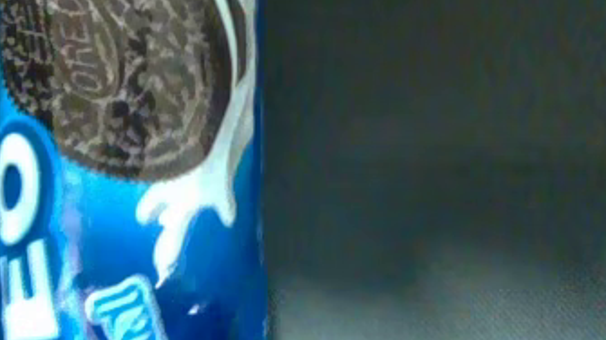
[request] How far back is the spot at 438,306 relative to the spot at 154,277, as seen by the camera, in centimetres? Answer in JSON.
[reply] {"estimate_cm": 4.4}
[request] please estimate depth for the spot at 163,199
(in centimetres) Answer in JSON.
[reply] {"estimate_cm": 8.3}
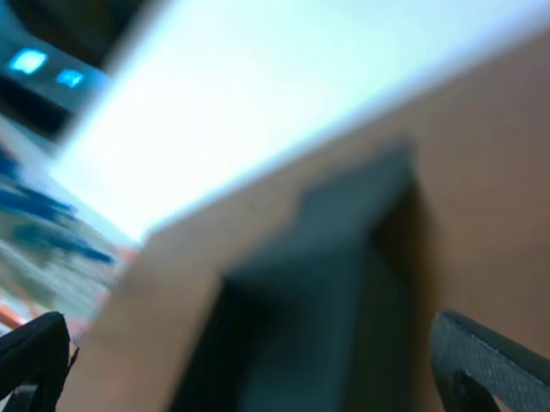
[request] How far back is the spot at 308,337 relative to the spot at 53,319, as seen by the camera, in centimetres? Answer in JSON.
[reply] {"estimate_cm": 28.9}
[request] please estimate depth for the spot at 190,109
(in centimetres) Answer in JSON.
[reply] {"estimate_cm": 80.9}
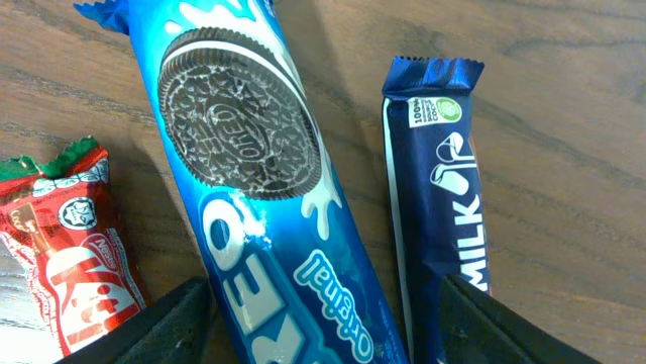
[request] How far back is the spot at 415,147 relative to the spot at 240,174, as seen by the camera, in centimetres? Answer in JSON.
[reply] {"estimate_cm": 3.3}
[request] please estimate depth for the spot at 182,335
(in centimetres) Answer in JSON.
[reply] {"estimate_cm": 8.0}
